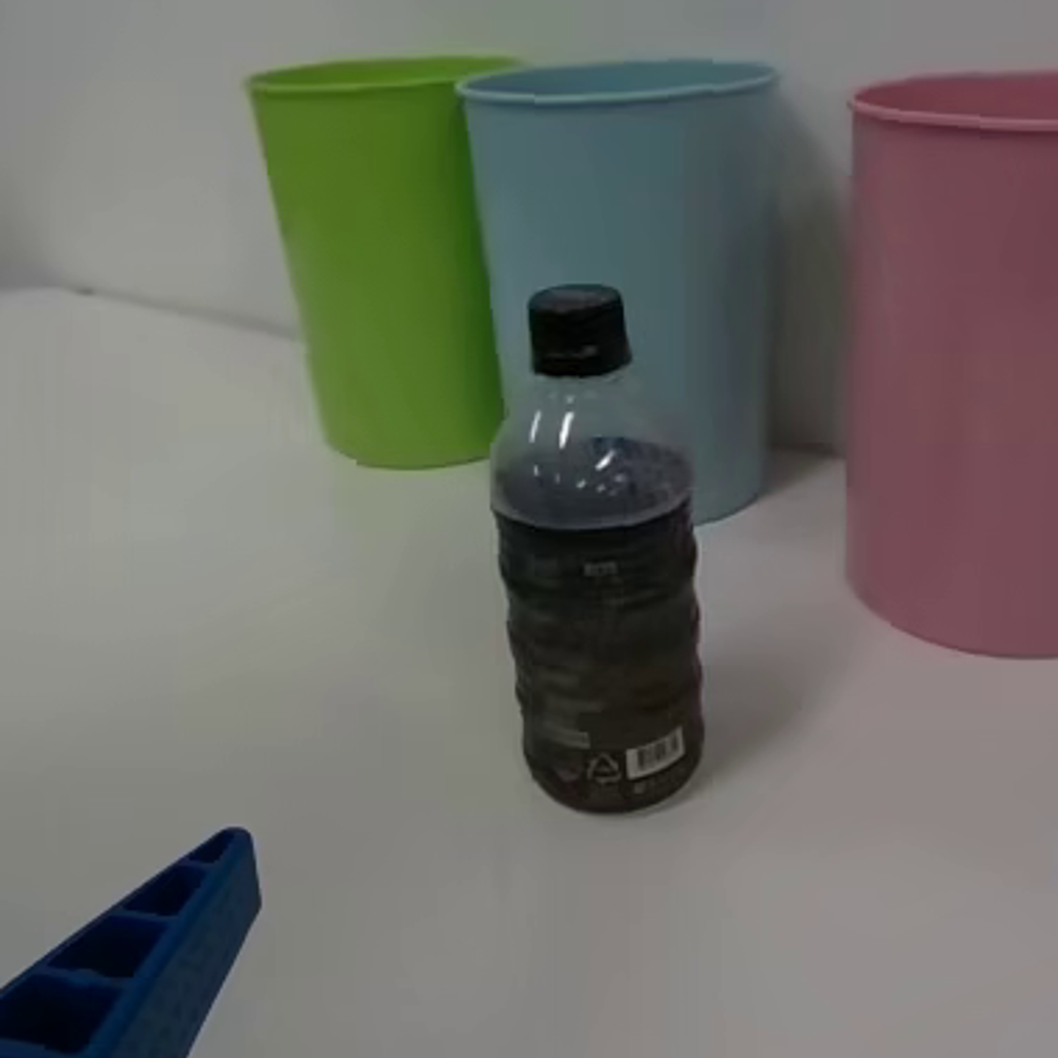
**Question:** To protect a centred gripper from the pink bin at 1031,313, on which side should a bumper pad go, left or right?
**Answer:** right

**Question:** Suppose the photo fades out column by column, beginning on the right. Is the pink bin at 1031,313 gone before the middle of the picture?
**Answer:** yes

